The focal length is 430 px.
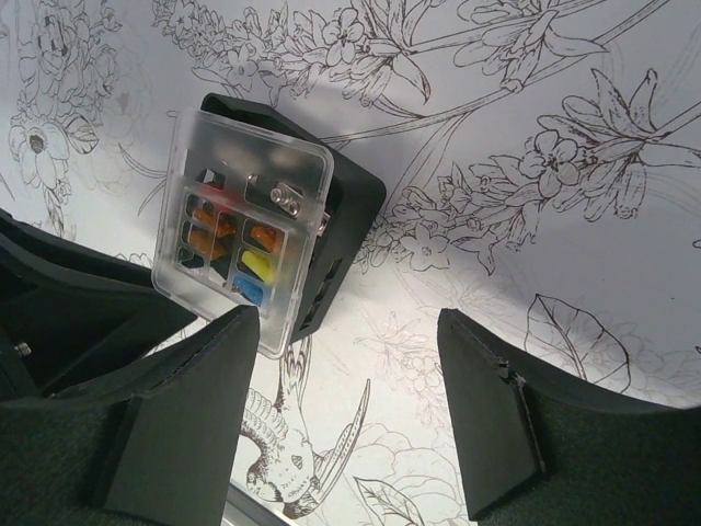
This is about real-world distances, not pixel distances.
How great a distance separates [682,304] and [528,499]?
0.326 ft

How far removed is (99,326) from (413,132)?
15.7 centimetres

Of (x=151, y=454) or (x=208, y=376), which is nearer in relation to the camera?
(x=151, y=454)

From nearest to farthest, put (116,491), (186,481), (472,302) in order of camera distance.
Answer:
(116,491) < (186,481) < (472,302)

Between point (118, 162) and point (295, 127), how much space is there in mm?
158

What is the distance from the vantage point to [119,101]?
27.4cm

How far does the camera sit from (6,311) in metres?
0.15

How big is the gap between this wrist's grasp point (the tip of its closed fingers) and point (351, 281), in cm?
5.4

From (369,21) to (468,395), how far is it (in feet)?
0.49

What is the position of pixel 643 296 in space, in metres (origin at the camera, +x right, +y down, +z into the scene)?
(0.095, 0.010, 0.140)

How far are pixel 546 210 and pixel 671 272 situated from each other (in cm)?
4.3

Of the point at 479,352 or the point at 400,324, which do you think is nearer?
the point at 479,352

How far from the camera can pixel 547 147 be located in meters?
0.15

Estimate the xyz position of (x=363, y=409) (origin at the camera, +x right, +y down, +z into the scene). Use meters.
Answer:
(0.004, 0.070, 0.210)

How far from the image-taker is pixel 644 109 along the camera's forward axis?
0.13 m

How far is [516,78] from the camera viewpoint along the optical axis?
0.490 feet

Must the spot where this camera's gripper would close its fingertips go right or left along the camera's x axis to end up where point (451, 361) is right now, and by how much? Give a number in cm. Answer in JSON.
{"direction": "right", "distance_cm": 3.5}

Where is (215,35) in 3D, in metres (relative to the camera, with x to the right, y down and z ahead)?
(-0.072, -0.119, 0.221)

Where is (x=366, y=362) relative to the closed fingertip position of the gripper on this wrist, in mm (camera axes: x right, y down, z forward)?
(12, 28, 55)

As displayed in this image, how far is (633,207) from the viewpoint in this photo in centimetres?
13.7

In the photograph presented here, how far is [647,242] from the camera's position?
137 mm

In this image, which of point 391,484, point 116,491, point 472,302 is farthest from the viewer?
point 391,484

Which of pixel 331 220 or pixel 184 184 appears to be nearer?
pixel 331 220

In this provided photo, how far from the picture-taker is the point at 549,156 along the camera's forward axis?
5.83 inches

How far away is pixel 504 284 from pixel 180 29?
8.53 inches

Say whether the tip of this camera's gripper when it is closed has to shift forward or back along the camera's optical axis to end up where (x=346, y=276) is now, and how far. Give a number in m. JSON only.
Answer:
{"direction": "forward", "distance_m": 0.053}

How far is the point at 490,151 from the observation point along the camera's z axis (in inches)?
6.24
